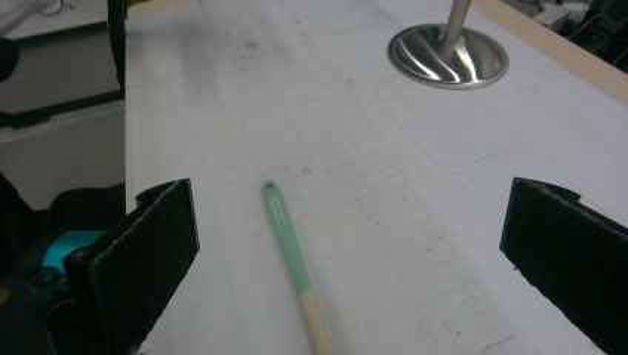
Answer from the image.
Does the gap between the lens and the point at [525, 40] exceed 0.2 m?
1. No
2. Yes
2
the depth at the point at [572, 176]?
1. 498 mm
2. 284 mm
2
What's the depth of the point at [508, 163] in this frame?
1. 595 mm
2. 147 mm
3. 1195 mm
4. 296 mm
4
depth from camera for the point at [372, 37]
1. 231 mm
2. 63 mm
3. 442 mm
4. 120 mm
3
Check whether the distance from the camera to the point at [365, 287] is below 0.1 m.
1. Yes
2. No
2
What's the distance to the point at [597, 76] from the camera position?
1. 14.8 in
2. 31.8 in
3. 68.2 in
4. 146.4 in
1
